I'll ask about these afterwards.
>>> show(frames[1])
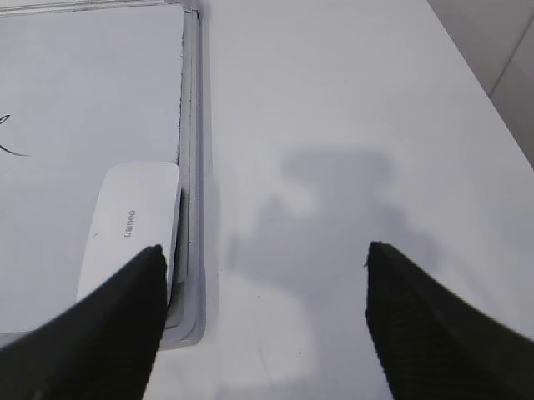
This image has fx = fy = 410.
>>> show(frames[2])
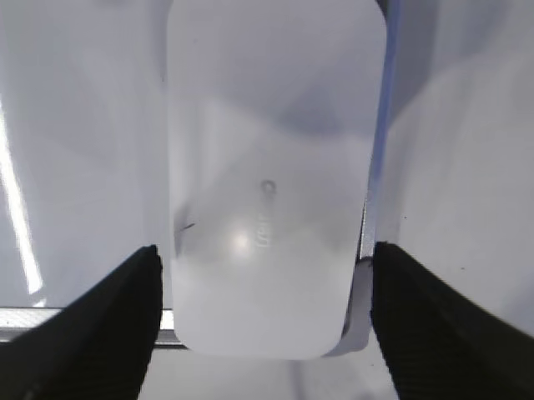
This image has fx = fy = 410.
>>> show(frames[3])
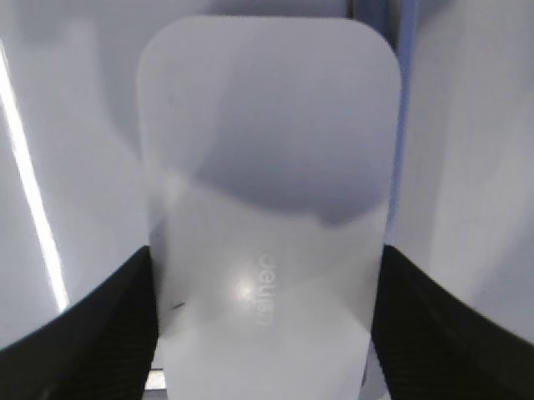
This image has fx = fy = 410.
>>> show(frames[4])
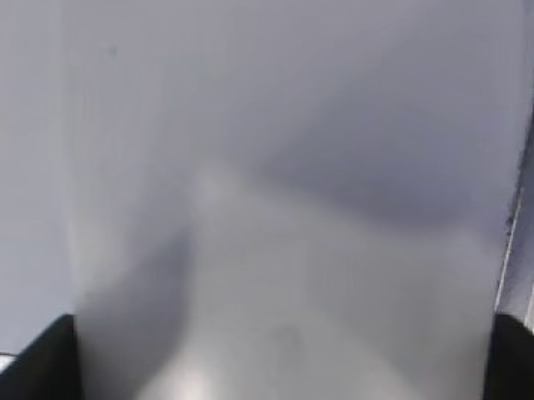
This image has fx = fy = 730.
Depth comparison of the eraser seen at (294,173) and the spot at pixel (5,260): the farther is the spot at pixel (5,260).
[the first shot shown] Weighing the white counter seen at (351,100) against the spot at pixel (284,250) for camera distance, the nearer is the spot at pixel (284,250).
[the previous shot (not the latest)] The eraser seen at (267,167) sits 10.0 cm from the camera.
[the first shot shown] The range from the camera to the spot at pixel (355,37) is 50.3 cm.
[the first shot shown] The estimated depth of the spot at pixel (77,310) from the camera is 8.4 cm.
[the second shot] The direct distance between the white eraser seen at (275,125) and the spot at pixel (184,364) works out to 14.7 cm.
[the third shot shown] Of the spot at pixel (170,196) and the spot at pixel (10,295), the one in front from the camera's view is the spot at pixel (170,196).
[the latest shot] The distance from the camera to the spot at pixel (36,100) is 22.1 cm.
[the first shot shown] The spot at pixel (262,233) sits 34.8 cm from the camera.
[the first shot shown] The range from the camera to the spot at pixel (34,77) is 46.5 cm.
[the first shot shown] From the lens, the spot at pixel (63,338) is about 7.4 cm away.
